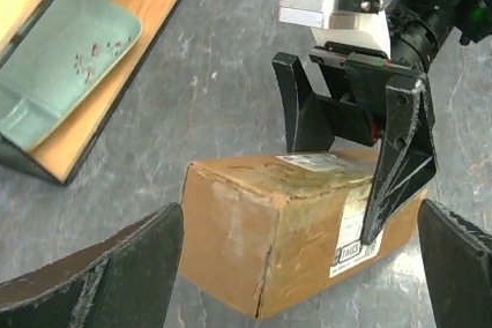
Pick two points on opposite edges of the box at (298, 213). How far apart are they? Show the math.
Actual size ≈ 9.8 cm
Opposite edges: (295, 155), (304, 300)
Apparent size = √((304 − 295)² + (300 − 155)²) = 145 px
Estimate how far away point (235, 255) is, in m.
0.242
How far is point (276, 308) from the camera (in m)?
0.255
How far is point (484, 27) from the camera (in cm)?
36.9
